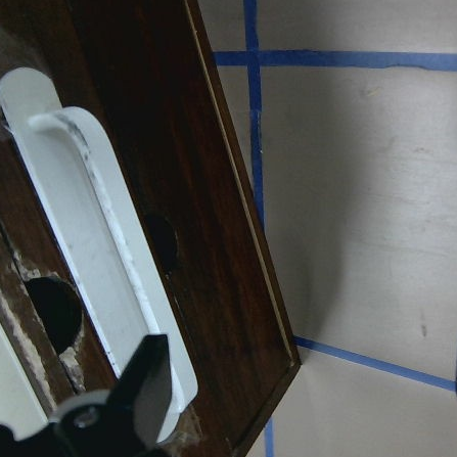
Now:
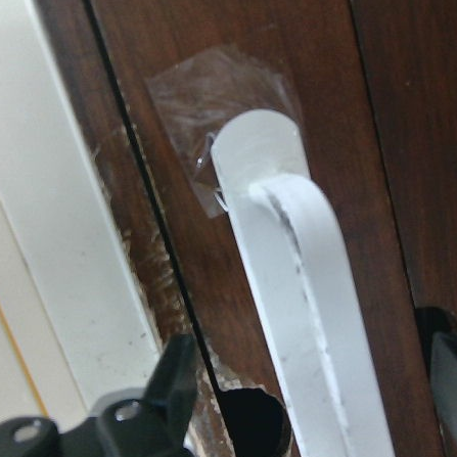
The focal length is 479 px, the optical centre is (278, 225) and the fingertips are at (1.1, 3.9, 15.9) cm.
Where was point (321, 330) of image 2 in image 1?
[107, 195]
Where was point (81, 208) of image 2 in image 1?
out of view
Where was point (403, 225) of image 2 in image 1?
[127, 159]
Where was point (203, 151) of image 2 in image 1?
out of view
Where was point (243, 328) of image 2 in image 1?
[35, 228]
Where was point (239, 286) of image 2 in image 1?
[28, 195]
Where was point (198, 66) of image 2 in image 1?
out of view
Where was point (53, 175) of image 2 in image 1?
out of view
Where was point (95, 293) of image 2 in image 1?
out of view
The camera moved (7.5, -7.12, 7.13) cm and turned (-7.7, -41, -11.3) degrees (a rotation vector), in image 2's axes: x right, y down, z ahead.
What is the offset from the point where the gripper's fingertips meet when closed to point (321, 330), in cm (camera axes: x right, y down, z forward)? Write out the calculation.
In image 1: (107, 195)
Lens distortion: small
With the camera's turn undone = (107, 195) rotated by (7.7, 41, 11.3) degrees = (481, 128)
Parallax in y = 128 − 330 = -202 px
Pixels from centre = 128 − 225 = -97 px
Depth = (focal length × move down − pixels from centre × move ahead) ÷ parallax = (479 × (-7.12) − (-97) × 7.13) ÷ (-202) = (-3410.48 − (-691.61)) ÷ (-202) = -2718.87 ÷ (-202) = 13.5 cm
Right of the camera = (x − centre x) × depth ÷ focal length = (321 − 278) × 13.5 ÷ 479 = 1.2 cm
Down from the camera = (y − centre y) × depth ÷ focal length = (330 − 225) × 13.5 ÷ 479 = 3.0 cm
Offset = (right, down, depth) − fingertips = (1.2, 3.0, 13.5) − (1.1, 3.9, 15.9) = (0.1, -0.9, -2.4) cm
Would closing now pinch that exact spot? maybe
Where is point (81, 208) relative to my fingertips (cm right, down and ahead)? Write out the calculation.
In image 1: out of view, so can't triangulate
Depth by eye ≈ 14.7 cm
Right of the camera = (x − centre x) × depth ÷ focal length = (81 − 278) × 14.7 ÷ 479 = -6.0 cm
Down from the camera = (y − centre y) × depth ÷ focal length = (208 − 225) × 14.7 ÷ 479 = -0.5 cm
Offset = (right, down, depth) − fingertips = (-6.0, -0.5, 14.7) − (1.1, 3.9, 15.9) = (-7.1, -4.4, -1.2) cm
Would closing now pinch that exact spot? no
